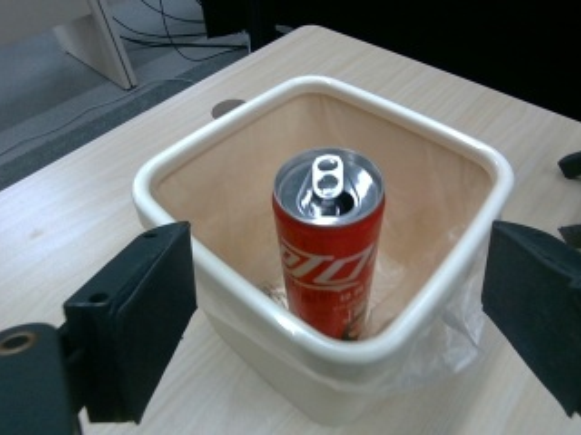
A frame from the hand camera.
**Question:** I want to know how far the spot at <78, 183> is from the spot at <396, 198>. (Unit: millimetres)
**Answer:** Just about 331 millimetres.

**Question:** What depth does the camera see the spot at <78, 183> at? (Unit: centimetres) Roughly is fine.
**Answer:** About 43 centimetres from the camera.

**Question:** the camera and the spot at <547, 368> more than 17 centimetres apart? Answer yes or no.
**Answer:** No

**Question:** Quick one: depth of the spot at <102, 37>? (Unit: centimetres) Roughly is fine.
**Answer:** The camera is 157 centimetres from the spot at <102, 37>.

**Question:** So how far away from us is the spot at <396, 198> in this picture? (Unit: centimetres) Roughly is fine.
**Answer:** That's 29 centimetres.

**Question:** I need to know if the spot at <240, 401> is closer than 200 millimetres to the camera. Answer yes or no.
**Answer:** No

